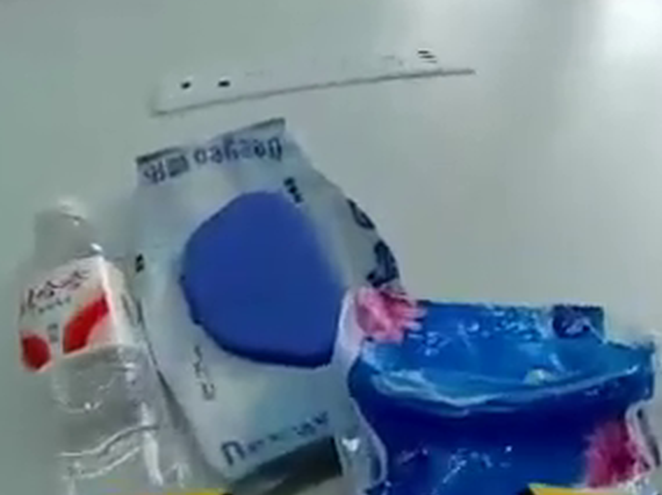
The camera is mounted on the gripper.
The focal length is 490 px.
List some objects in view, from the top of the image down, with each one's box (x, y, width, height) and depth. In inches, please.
1. white power strip: [153, 49, 321, 65], 14.1 in
2. white wet wipes pack: [130, 119, 270, 362], 7.7 in

